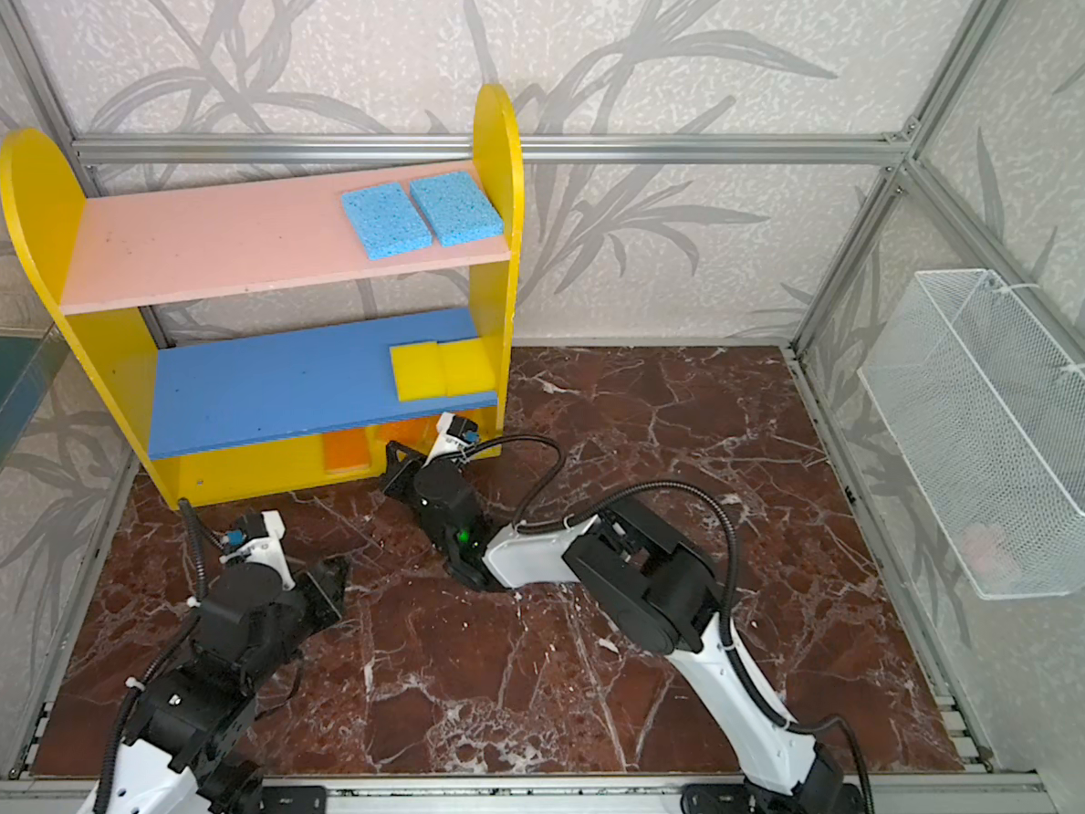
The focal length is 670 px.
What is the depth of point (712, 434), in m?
1.11
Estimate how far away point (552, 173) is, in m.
1.03
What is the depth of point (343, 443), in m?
1.08
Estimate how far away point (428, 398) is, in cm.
96.5
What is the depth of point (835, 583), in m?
0.95
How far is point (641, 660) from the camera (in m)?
0.88
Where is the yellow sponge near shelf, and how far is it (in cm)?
(469, 369), 97.4 cm
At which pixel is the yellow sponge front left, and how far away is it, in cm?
(421, 374), 96.7 cm
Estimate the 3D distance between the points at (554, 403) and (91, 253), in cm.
72.3
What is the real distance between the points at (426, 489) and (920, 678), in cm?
68.3
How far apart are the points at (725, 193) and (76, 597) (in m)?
1.15
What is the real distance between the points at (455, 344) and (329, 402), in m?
0.21
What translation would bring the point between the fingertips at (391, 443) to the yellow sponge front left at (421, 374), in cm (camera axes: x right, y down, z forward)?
4.4, -10.0, -2.7
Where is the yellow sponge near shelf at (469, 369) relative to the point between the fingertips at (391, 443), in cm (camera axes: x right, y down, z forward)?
11.4, -10.8, -1.9
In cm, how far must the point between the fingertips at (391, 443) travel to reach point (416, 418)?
5.9
